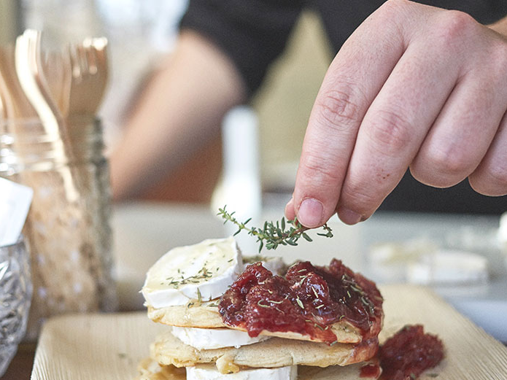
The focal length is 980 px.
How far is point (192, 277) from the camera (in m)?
0.42
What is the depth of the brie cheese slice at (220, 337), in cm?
40.1
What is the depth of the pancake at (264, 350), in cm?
40.0
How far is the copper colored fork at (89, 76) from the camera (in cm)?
49.3
